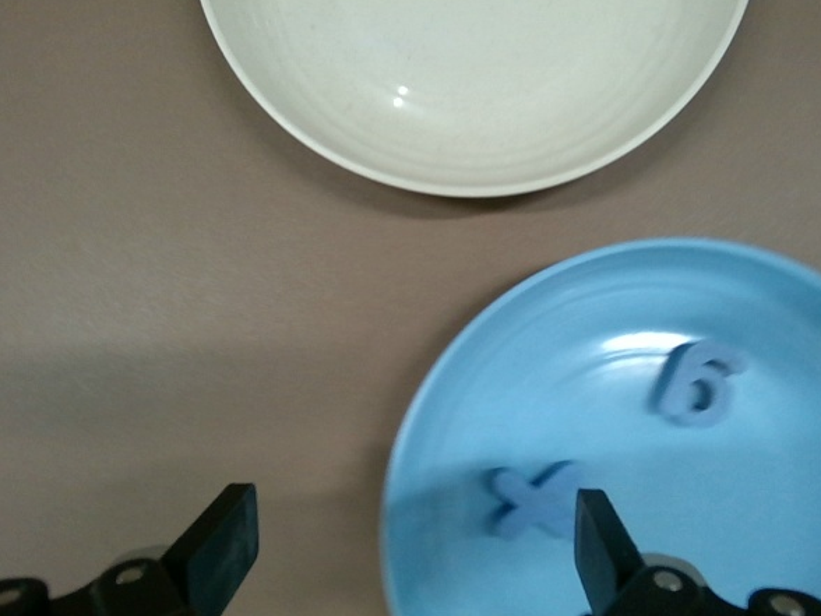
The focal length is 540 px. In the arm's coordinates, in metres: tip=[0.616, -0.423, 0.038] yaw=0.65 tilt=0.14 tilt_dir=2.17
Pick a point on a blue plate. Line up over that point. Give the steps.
Blue plate: pixel (774, 497)
Spot straight below the gripper: (421, 489)
Error right in the image ≈ 0.131 m
Error up in the image ≈ -0.011 m
Image right, in the arm's axes = (cos(yaw), sin(yaw)) = (cos(0.65), sin(0.65)) = (0.796, 0.605)
Image up, in the arm's axes = (-sin(yaw), cos(yaw)) = (-0.605, 0.796)
Move = error right × image right + error up × image up = 0.131 × (0.796, 0.605) + (-0.011) × (-0.605, 0.796) = (0.111, 0.070) m
New position = tip + move = (0.616, -0.423) + (0.111, 0.070) = (0.727, -0.353) m
Length of the move = √(0.111² + 0.070²) = 0.131 m
Lined up already (within 0.02 m)? 0.131 ≥ 0.02, so no
